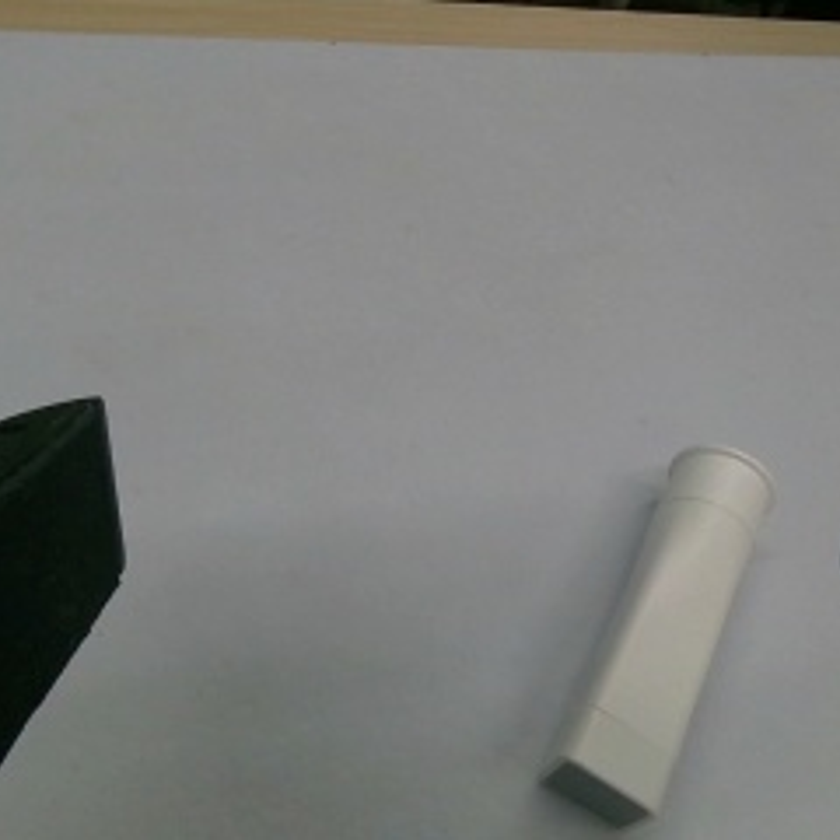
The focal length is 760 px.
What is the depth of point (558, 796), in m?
0.155
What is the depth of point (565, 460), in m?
0.211
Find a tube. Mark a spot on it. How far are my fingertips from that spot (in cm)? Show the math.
Where the fingertips would meet: pixel (498, 470), depth ≈ 11.4 cm
Tube: pixel (670, 631), depth ≈ 15.8 cm
Ahead = object depth − fingertip depth = 15.8 − 11.4 = 4.4 cm
Right of the fingertips ≈ 4.0 cm
Down from the fingertips ≈ 3.7 cm
Total distance = √(ahead² + right² + down²) = √(4.4² + 4.0² + 3.7²) = 7.0 cm
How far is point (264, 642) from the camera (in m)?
0.165
